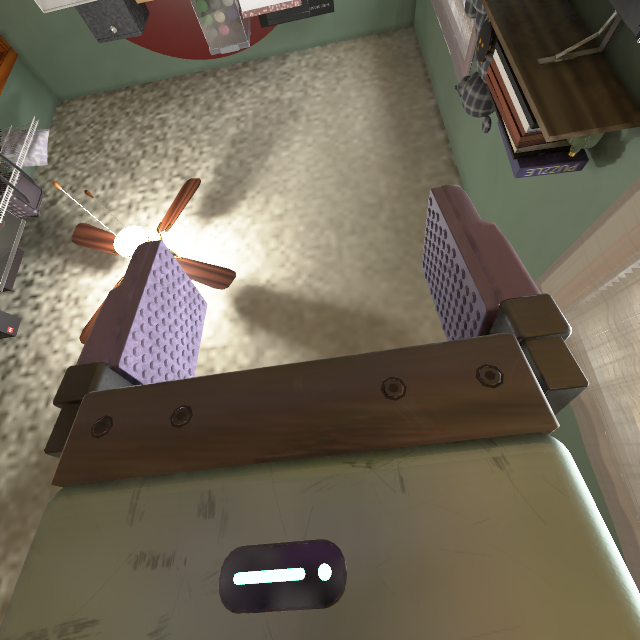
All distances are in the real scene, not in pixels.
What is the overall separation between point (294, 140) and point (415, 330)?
1.510 metres

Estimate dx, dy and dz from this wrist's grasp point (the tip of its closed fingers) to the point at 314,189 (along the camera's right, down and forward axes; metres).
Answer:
(-0.026, -0.766, 1.866)

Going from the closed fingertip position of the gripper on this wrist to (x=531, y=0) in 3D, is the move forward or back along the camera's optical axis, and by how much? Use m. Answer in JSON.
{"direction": "forward", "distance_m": 0.799}

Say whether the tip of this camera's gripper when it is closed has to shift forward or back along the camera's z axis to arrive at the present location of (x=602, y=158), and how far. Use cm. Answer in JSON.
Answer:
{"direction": "forward", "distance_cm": 72.6}

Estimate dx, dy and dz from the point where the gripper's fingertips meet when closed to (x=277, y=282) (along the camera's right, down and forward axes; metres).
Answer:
(-0.224, -0.178, 1.661)

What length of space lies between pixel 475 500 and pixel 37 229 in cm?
297.1

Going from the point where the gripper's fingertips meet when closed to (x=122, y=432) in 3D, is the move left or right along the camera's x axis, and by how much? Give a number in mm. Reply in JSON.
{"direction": "left", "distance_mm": 33}

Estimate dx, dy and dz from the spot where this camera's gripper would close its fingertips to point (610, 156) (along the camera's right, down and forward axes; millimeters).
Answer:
(739, -386, 700)

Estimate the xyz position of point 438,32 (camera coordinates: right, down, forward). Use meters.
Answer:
(0.699, -1.696, 1.941)

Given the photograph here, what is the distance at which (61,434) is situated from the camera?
78 millimetres

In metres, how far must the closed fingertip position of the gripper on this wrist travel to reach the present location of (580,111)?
0.986

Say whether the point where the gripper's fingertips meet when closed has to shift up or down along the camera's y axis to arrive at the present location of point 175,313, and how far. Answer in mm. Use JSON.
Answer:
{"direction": "down", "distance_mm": 23}

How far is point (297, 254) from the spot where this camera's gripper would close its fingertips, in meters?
1.747

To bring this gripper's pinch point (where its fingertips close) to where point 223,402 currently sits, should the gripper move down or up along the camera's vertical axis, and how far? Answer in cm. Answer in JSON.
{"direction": "down", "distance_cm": 4.3}

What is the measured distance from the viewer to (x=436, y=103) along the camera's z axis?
6.926 ft

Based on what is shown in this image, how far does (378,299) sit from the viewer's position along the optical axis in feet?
5.465

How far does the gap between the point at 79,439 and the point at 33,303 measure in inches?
100.42

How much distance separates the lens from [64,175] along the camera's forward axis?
7.829 ft

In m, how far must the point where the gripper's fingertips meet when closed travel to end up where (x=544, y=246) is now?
1.315

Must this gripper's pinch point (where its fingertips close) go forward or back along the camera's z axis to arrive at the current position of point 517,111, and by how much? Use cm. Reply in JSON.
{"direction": "forward", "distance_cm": 72.0}
